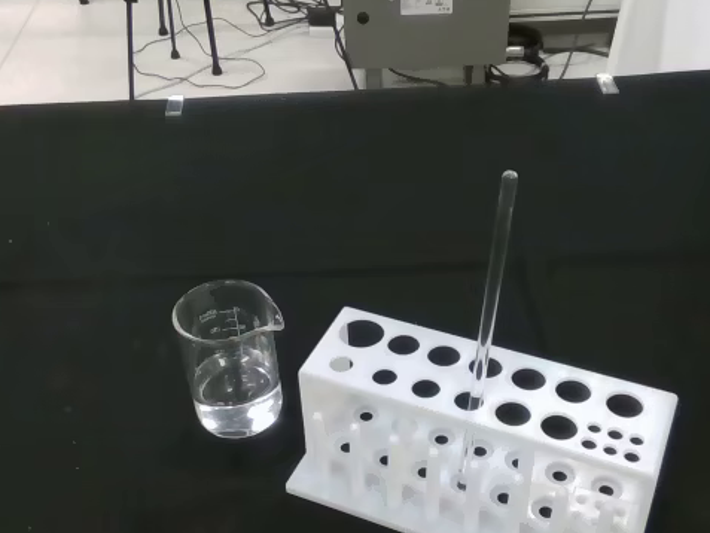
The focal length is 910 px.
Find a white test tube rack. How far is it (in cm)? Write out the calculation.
Pixel: (487, 459)
Edges: (301, 402), (650, 502)
Apparent size = √((650 − 301)² + (502 − 402)²) = 363 px
Physical size ≈ 22.7 cm
Distance = focal length × physical size / apparent size = 910 × 22.7 / 363 = 56.9 cm
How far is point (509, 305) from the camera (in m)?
0.77
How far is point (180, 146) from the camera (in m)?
0.98
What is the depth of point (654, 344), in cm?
72.5
